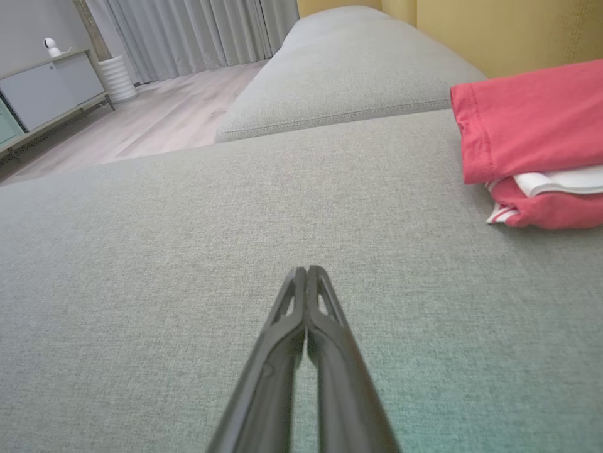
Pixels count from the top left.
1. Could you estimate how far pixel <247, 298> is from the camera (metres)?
around 0.181 m
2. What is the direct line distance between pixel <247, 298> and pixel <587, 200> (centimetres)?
around 20.2 cm
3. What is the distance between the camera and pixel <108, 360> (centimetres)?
around 16.8 cm
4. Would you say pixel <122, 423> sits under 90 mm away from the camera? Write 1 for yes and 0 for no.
0
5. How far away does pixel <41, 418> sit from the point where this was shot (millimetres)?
around 151 mm
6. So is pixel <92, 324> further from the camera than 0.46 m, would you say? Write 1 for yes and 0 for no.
0
